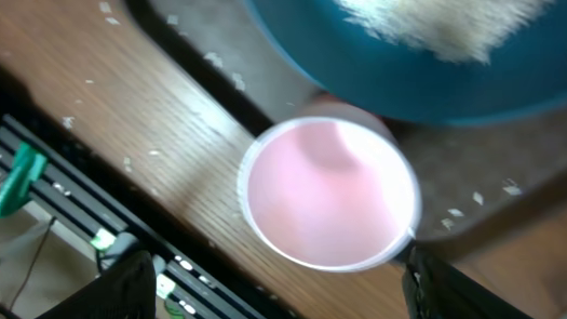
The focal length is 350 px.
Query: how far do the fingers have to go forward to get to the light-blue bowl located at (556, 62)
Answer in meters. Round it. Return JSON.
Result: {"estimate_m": 0.10}
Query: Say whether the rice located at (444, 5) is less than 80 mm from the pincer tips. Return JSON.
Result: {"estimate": false}
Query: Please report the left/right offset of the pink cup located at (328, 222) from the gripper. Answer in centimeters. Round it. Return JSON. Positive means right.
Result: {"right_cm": 3}
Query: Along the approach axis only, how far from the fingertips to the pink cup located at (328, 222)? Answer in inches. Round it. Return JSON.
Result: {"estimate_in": 3}
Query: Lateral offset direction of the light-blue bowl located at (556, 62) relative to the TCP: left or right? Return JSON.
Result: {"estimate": "right"}
